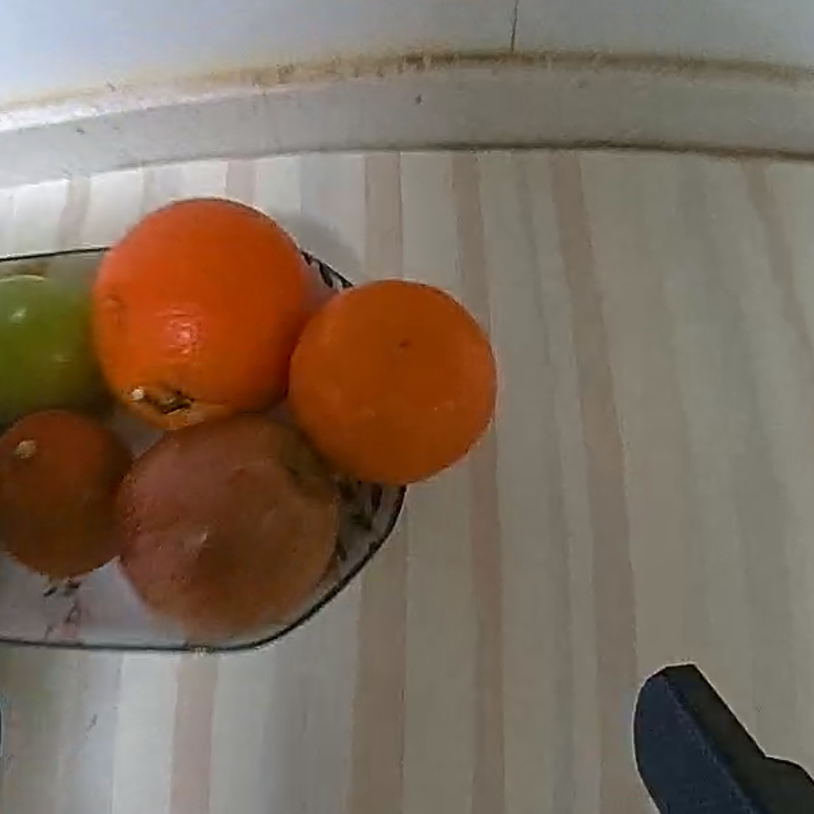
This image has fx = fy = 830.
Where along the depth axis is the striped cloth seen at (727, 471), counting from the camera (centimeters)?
about 28.4cm
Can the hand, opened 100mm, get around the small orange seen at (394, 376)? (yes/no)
yes
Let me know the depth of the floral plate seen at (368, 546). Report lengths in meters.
about 0.264m
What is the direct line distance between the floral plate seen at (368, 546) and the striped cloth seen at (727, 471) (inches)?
about 5.5in
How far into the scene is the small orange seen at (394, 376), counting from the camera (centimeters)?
about 23.1cm
